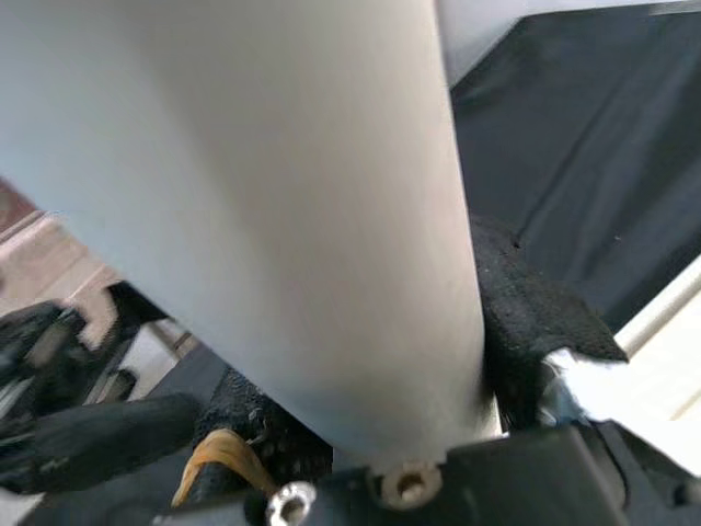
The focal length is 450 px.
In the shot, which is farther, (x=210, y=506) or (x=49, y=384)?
(x=49, y=384)

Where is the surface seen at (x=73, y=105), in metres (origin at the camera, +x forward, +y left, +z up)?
(0.041, 0.026, 0.014)

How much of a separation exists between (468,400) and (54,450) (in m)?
0.13

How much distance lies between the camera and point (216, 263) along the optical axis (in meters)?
0.05

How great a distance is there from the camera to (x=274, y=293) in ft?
0.19

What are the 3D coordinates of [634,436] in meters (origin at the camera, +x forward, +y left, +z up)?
(0.063, -0.040, -0.025)

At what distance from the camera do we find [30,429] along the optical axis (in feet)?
0.45

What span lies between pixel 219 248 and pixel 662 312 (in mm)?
384

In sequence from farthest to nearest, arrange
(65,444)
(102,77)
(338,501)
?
(65,444) → (338,501) → (102,77)

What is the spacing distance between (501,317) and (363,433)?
1.07 inches

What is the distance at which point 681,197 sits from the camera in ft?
1.40

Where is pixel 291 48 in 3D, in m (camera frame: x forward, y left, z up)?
(0.041, 0.005, 0.019)

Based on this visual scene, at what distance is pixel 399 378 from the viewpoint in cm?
7.1

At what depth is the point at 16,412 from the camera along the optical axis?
0.14 meters

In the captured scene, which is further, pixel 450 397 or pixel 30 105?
pixel 450 397

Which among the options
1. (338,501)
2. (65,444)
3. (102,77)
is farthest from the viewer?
(65,444)

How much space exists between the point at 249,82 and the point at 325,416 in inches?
1.92

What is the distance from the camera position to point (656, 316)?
0.34m

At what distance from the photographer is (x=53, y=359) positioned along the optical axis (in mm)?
165

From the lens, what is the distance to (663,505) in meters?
0.06

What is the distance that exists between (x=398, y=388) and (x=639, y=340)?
12.92 inches
